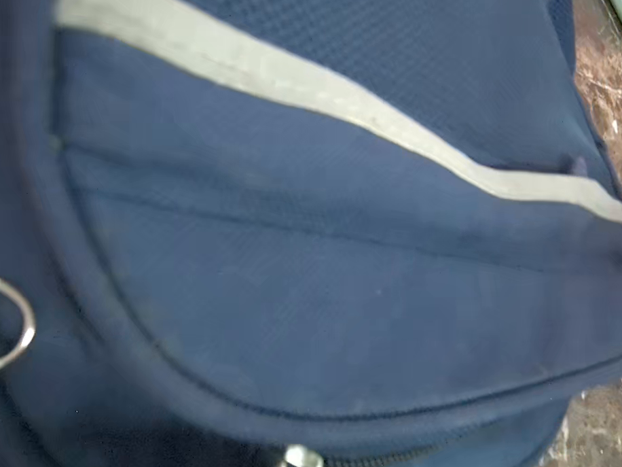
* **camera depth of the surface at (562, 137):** 6 in
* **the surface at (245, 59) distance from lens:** 3 in
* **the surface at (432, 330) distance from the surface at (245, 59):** 2 in
